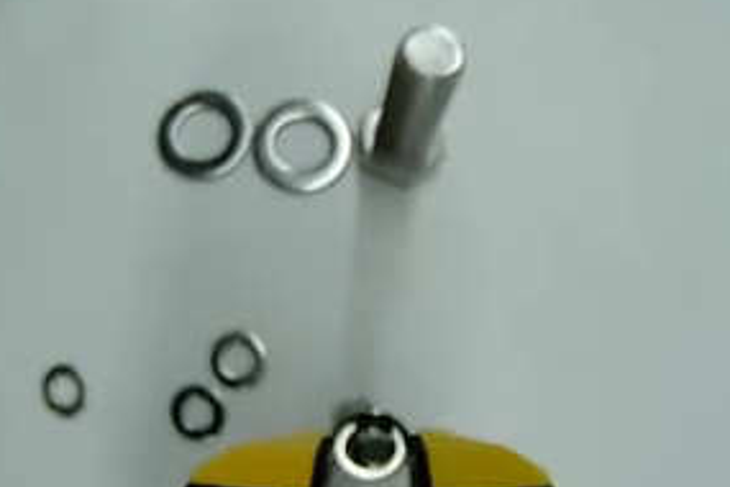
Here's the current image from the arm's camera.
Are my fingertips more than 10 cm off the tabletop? no
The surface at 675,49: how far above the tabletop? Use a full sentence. Measured up from the tabletop, the surface at 675,49 is at 0.0 cm.
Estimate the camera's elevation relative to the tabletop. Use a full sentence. The camera is 18.2 cm above the tabletop.
